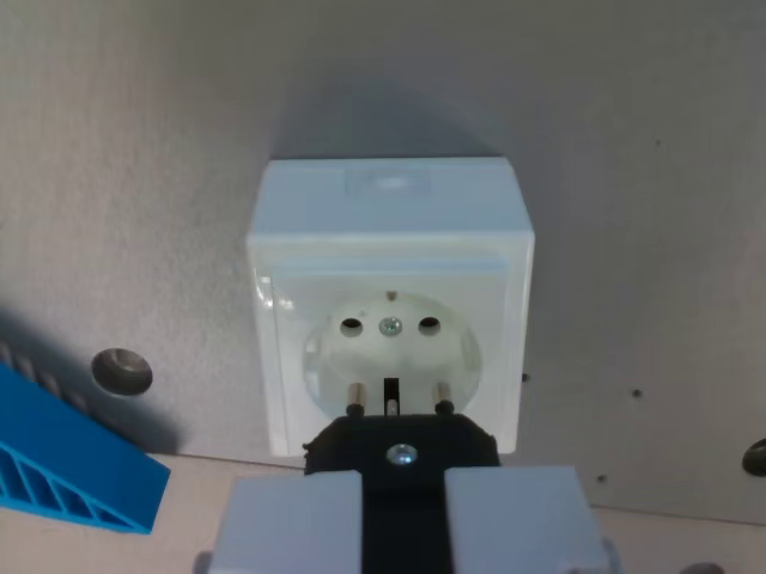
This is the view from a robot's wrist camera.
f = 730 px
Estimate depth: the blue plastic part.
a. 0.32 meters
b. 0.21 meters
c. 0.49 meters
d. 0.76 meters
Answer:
b
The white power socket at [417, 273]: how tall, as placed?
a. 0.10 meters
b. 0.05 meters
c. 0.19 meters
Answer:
b
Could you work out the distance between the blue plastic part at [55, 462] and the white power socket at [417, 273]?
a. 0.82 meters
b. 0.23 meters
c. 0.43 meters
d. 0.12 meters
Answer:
d
